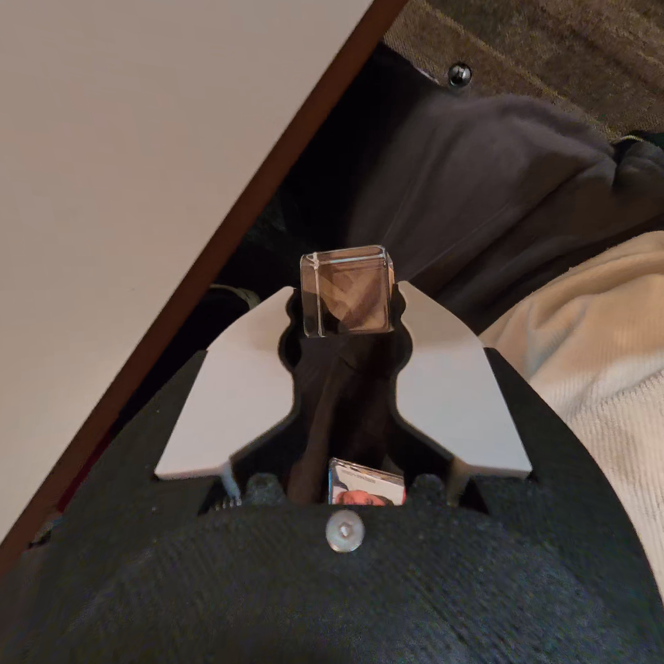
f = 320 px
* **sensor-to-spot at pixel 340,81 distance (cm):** 17
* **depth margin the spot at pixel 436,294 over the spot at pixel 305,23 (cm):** 8
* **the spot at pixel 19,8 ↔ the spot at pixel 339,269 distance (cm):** 25
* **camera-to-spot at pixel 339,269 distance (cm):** 13
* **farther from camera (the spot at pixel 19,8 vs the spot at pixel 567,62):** spot at pixel 567,62
